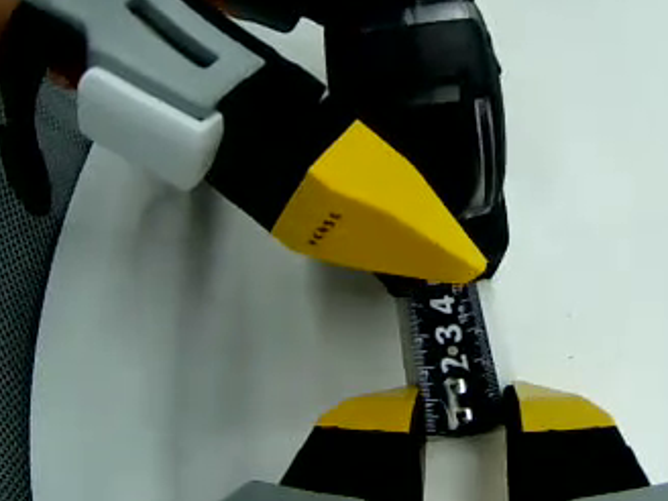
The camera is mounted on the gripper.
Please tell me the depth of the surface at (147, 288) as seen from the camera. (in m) 0.179 metres.
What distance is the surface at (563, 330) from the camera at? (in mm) 126 millimetres.
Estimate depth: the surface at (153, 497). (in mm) 136 millimetres.
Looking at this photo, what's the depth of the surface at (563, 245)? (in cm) 13.9 centimetres.
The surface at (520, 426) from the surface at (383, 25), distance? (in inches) 3.8 inches.
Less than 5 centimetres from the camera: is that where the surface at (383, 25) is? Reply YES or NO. NO.
